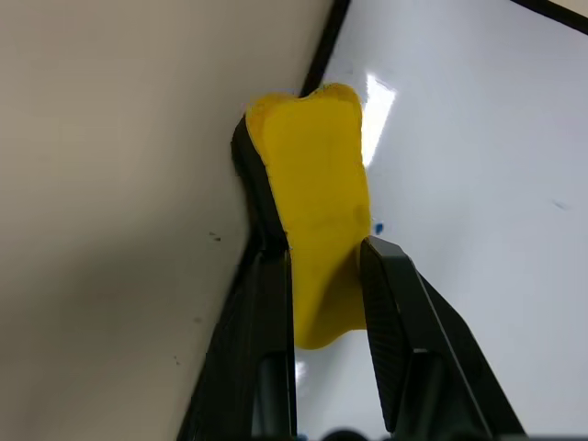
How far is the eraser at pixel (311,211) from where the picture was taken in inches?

approx. 3.7 inches

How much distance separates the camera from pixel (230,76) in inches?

approx. 4.2 inches

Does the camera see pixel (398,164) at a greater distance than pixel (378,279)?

yes

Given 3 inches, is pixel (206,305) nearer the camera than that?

no

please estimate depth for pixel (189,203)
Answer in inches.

approx. 4.2 inches

